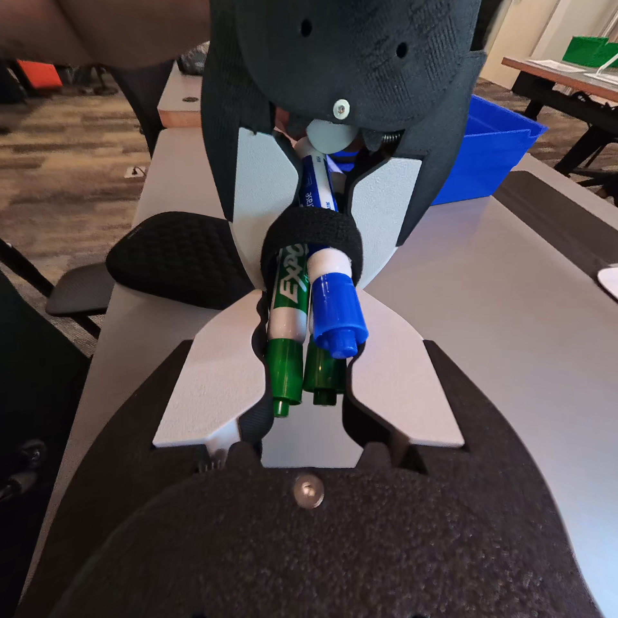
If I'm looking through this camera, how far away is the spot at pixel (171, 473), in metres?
That's 0.056 metres.

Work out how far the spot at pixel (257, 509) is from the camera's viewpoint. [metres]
0.047 metres or so.

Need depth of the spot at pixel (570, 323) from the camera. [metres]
I'd say 0.278 metres.

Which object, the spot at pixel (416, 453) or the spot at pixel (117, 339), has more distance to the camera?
Probably the spot at pixel (117, 339).

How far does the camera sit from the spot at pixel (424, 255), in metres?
Maybe 0.335 metres.

